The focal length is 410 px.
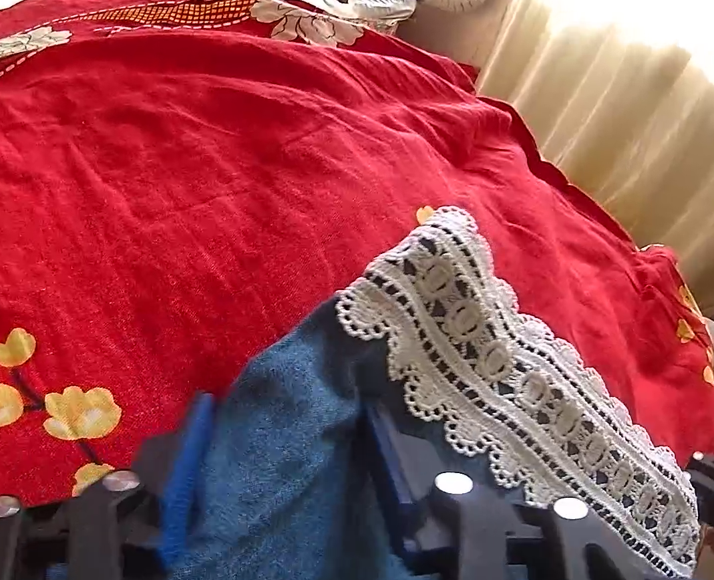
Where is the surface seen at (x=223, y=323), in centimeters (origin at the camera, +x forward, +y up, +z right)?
(12.8, -1.1, -4.3)

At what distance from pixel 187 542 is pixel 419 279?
0.329 ft

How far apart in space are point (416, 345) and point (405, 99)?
21.9 cm

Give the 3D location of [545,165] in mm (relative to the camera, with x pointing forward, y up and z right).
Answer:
(331, 111, 173)

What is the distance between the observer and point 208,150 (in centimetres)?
18.1

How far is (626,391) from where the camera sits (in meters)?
0.188

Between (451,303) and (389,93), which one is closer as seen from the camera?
(451,303)

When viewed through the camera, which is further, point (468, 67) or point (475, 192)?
point (468, 67)

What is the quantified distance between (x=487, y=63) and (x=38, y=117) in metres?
1.407

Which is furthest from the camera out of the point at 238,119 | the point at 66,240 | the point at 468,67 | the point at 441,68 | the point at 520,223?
the point at 468,67

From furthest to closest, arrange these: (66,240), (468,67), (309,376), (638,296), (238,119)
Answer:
(468,67) → (638,296) → (238,119) → (66,240) → (309,376)

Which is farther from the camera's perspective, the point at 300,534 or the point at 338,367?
the point at 338,367

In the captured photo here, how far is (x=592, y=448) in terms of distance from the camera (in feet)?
0.435

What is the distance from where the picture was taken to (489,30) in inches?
46.77

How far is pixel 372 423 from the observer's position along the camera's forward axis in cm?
9.8

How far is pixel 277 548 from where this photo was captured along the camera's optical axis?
0.079 meters

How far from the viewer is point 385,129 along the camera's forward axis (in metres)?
0.217

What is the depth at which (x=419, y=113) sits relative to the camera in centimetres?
27.3

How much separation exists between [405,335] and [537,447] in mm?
64

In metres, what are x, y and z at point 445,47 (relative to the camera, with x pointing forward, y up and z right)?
(1.315, 0.894, 0.362)

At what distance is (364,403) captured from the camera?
107 millimetres

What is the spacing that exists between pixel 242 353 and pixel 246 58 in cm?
19.6

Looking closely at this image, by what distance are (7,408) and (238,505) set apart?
77mm
